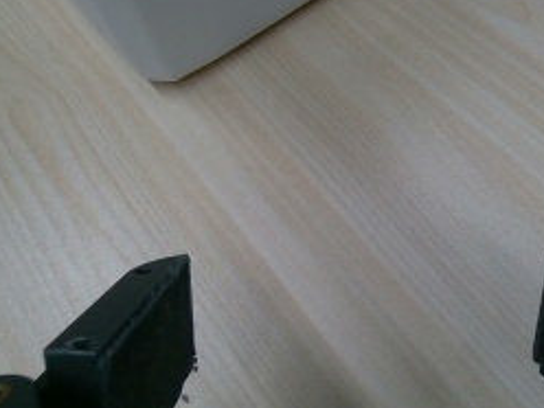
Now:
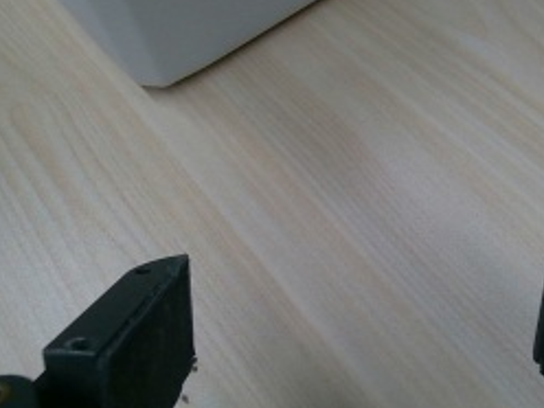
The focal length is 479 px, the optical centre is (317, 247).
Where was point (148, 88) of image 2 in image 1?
[155, 83]
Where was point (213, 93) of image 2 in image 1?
[226, 87]
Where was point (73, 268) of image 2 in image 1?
[75, 282]
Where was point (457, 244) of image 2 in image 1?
[495, 259]
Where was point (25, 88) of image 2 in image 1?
[25, 84]
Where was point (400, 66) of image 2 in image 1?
[432, 56]
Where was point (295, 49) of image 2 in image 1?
[315, 37]
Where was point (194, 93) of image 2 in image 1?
[205, 87]
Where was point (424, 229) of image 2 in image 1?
[458, 241]
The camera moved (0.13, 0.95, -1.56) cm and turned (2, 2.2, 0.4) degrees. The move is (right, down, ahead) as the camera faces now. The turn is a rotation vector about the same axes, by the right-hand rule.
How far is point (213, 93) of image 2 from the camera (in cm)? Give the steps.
Match in image 1: (226, 87)
Lens distortion: small
With the camera's turn undone = (226, 87) rotated by (-2, -2.2, -0.4) degrees = (207, 105)
Disparity in y = 105 - 93 = 12 px
Pixels from centre = 105 - 247 = -142 px
Depth = (focal length * move down - pixels from centre * move ahead) / disparity = (479 * 0.95 - (-142) * (-1.56)) / 12 = (455.05 - 221.52) / 12 = 233.53 / 12 = 19.5 cm
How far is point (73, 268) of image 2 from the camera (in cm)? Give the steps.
Match in image 1: (75, 282)
Lens distortion: small
With the camera's turn undone = (75, 282) rotated by (-2, -2.2, -0.4) degrees = (51, 302)
Disparity in y = 302 - 268 = 34 px
Pixels from centre = 302 - 247 = 55 px
Depth = (focal length * move down - pixels from centre * move ahead) / disparity = (479 * 0.95 - 55 * (-1.56)) / 34 = (455.05 - (-85.8)) / 34 = 540.85 / 34 = 15.9 cm
